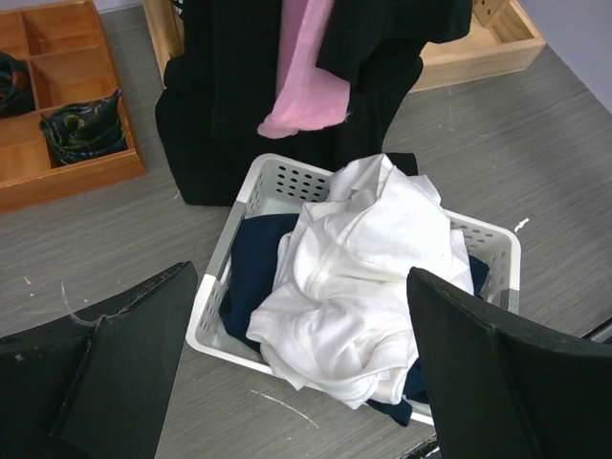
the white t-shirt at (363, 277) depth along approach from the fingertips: 4 inches
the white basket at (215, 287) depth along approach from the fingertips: 4 inches
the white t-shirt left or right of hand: Right
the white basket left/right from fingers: Left 3 inches
